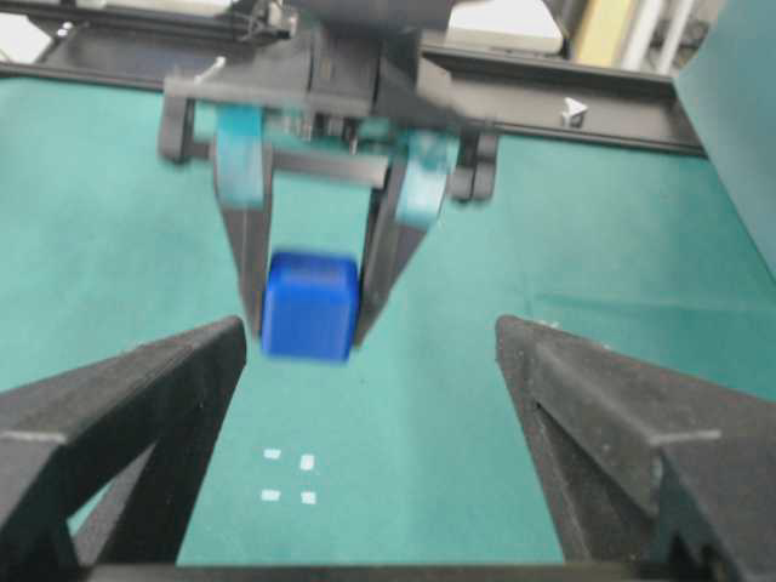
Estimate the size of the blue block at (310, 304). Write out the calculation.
True span ≈ 3.7 cm
Edge pixels: (306, 357), (315, 255)
Span in pixels = √((315 − 306)² + (357 − 255)²) = 102 px
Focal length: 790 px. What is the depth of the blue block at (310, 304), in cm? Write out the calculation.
Distance from the camera = focal length × true span / span in pixels = 790 × 3.7 / 102 = 28.7 cm
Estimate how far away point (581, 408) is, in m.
0.110
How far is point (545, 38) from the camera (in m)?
0.997
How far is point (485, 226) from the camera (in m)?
0.635
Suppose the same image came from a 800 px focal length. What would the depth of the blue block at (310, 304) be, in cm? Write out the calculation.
Distance from the camera = focal length × true span / span in pixels = 800 × 3.7 / 102 = 29.0 cm
